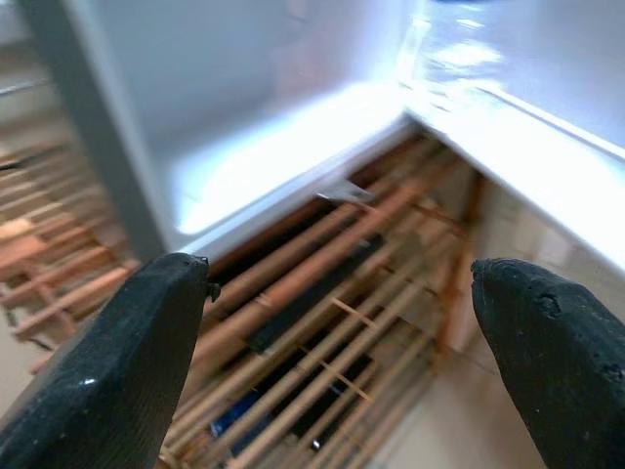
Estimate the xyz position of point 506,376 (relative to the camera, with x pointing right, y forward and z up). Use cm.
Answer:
(4.3, 8.8, -3.3)

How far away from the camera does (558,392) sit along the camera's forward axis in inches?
2.76

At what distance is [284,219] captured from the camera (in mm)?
368

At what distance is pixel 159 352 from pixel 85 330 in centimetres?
1.2

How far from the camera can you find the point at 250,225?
13.22 inches

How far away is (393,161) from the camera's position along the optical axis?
0.475 m

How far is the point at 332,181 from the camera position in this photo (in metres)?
0.392

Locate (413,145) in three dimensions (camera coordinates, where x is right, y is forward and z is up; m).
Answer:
(0.125, 0.489, 0.105)

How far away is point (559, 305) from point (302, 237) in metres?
0.307

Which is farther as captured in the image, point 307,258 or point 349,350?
point 349,350

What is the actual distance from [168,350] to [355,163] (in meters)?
0.359

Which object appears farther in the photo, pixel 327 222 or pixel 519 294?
pixel 327 222

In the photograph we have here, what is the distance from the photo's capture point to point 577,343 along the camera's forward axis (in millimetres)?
64

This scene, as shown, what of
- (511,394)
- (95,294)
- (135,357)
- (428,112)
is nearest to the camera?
(135,357)

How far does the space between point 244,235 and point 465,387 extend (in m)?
0.777

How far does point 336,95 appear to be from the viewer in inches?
20.91

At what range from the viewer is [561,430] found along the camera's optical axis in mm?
70

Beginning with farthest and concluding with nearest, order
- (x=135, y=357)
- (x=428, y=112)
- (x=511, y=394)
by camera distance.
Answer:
(x=428, y=112) > (x=511, y=394) > (x=135, y=357)

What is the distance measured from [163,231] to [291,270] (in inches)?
4.51

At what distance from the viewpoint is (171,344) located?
7.5 cm

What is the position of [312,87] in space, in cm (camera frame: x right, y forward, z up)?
(0.1, 55.6, 20.1)

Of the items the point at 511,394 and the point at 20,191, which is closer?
the point at 511,394

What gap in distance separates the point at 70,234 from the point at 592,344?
0.441 m
